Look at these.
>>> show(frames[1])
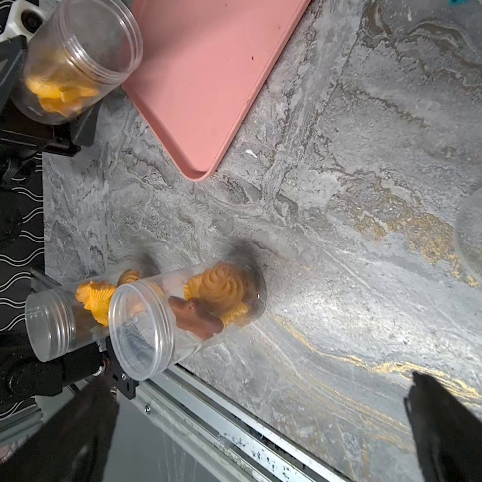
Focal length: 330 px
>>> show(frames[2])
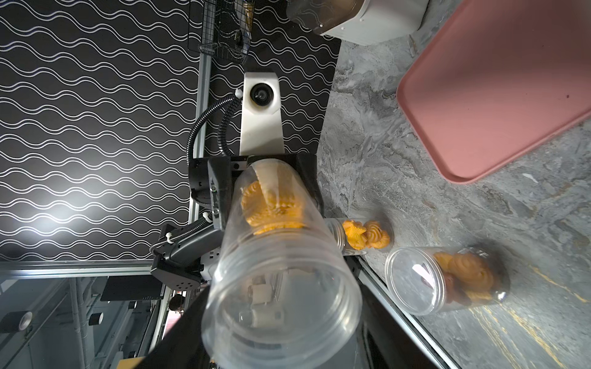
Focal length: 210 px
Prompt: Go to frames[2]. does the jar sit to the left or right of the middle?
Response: right

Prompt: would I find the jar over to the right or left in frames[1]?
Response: left

